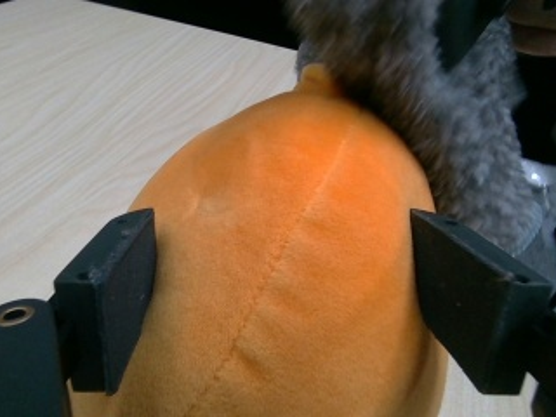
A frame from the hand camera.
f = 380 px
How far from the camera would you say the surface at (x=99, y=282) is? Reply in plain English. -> It's roughly 2.4 inches from the lens.
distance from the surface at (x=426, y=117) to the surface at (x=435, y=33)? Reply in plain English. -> About 0.9 inches.
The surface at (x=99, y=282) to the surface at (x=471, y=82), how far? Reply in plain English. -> ~4.5 inches
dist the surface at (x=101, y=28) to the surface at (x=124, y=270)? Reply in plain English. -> Looks like 18.3 inches.
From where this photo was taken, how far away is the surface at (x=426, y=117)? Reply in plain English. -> Somewhere near 4.4 inches.
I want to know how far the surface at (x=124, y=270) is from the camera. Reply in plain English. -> Close to 2.8 inches.
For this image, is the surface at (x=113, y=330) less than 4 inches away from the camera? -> yes
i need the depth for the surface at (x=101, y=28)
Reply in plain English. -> 17.0 inches from the camera.
